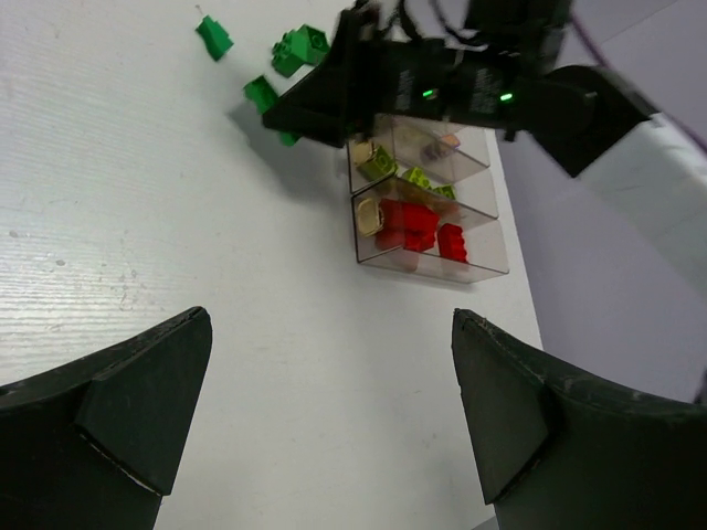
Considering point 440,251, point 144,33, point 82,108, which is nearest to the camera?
point 82,108

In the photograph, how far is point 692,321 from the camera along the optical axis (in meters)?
0.63

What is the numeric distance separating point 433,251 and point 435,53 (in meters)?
0.29

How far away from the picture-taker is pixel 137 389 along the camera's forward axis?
0.10 metres

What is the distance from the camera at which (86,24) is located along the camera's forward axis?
32.5cm

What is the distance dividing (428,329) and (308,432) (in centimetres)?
20.9

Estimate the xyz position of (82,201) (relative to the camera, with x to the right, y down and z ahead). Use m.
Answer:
(-0.179, -0.046, 0.292)

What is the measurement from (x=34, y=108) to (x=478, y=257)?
1.678ft

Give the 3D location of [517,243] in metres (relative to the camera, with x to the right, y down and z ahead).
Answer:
(0.304, -0.045, 0.762)

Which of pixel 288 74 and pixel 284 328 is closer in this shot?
pixel 284 328

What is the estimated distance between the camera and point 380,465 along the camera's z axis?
41.4 cm

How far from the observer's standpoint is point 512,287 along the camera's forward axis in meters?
0.70

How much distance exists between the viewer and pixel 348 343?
42.5cm

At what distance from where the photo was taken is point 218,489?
0.30m

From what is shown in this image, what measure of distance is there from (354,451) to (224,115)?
32.9cm

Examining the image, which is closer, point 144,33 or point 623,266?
point 144,33

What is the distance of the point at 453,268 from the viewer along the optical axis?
51.6 centimetres

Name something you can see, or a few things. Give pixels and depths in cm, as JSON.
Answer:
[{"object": "bins", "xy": [425, 264], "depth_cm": 48.8}, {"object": "red bricks", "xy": [414, 221], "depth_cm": 49.2}]
